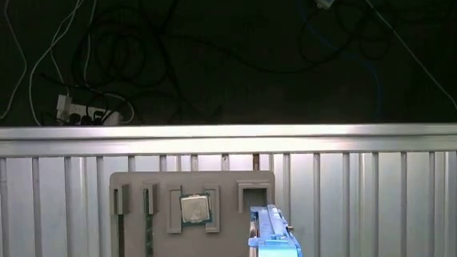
- the processor chip at pixel 196,210, width
- 35 millimetres.
